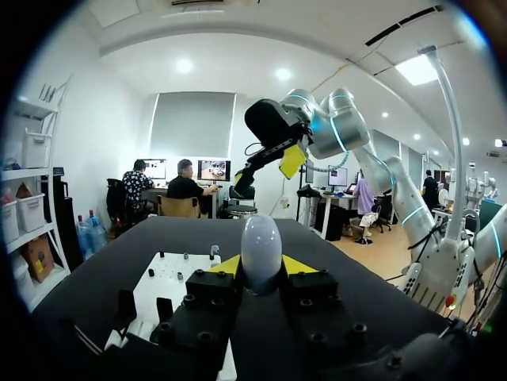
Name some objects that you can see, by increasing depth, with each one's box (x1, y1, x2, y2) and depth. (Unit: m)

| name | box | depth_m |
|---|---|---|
| white pegboard | [105, 252, 237, 381] | 0.250 |
| wooden chair | [158, 195, 200, 218] | 1.511 |
| black office chair | [227, 186, 257, 219] | 1.814 |
| computer monitor | [143, 159, 166, 179] | 2.377 |
| computer monitor | [305, 160, 314, 183] | 2.472 |
| computer monitor | [197, 160, 231, 182] | 2.491 |
| gray window blind | [150, 92, 235, 158] | 2.626 |
| computer monitor | [328, 166, 348, 187] | 2.707 |
| white desk | [321, 192, 357, 240] | 3.227 |
| gray window blind | [373, 130, 399, 161] | 3.590 |

